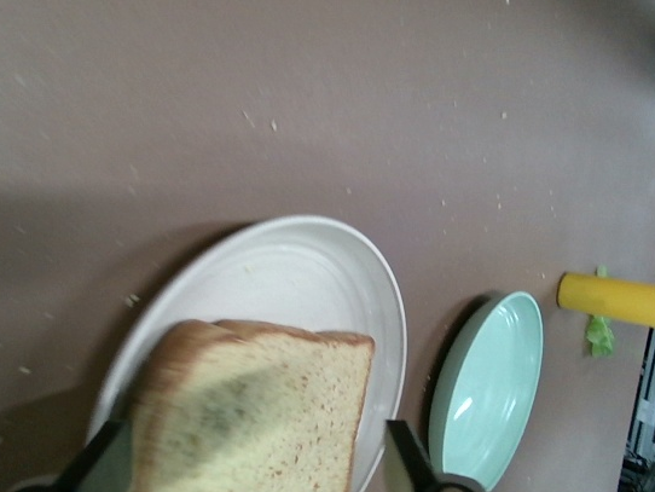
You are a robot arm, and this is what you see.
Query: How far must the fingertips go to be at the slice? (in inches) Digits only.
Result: 1.3
